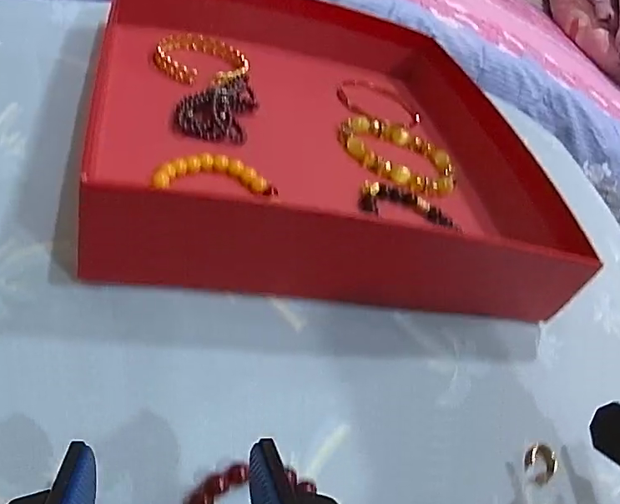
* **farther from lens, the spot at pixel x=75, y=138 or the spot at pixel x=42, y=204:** spot at pixel x=75, y=138
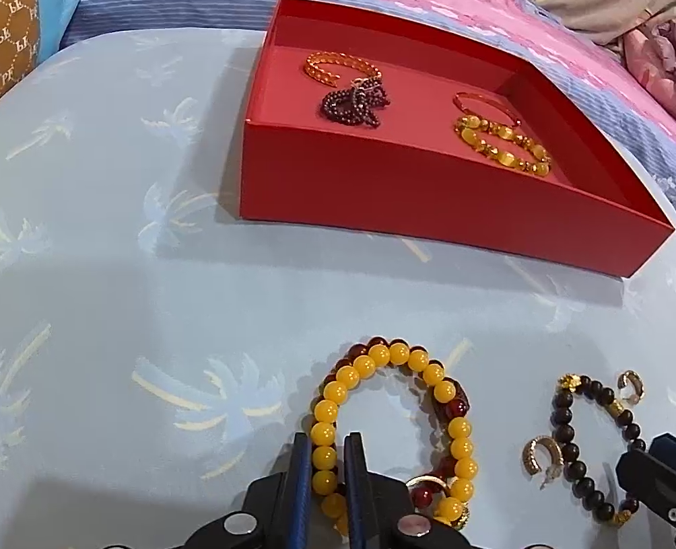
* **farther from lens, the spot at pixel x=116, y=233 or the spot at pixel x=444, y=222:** spot at pixel x=444, y=222
